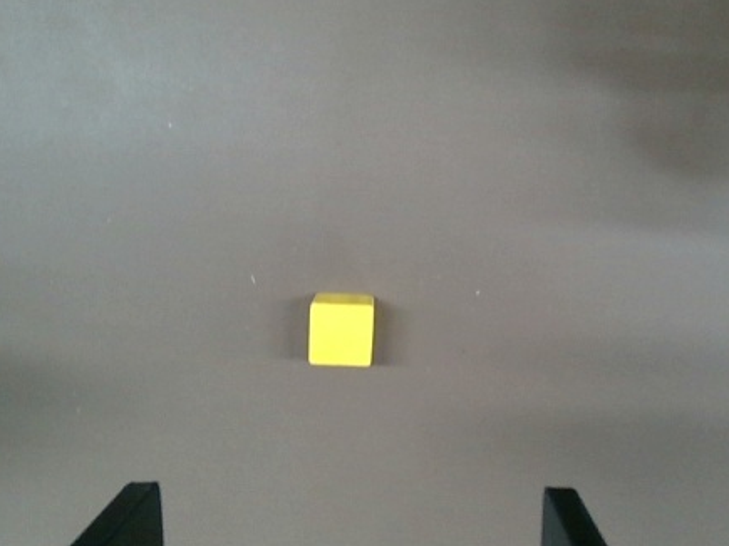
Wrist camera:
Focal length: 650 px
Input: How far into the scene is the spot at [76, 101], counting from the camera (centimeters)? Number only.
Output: 54.7
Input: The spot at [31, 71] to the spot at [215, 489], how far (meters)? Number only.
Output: 0.391
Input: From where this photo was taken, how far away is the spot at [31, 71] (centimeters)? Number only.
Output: 54.5
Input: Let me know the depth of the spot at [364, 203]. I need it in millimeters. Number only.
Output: 546
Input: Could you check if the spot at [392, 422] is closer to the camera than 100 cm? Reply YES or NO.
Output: YES.
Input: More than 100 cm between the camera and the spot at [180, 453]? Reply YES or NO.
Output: NO.
